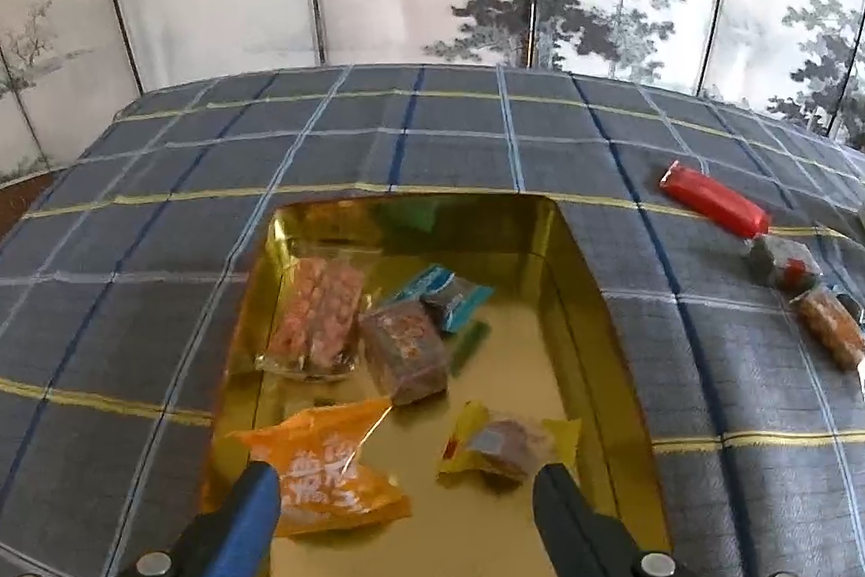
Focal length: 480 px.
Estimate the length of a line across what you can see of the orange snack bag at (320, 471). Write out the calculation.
Actual size: about 5.3 cm
Edge pixels: (308, 408), (332, 529)
Size in pixels = sqrt((332 - 308)^2 + (529 - 408)^2) = 123 px
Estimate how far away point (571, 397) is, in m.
0.250
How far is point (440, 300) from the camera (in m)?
0.265
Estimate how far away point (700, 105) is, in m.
0.547
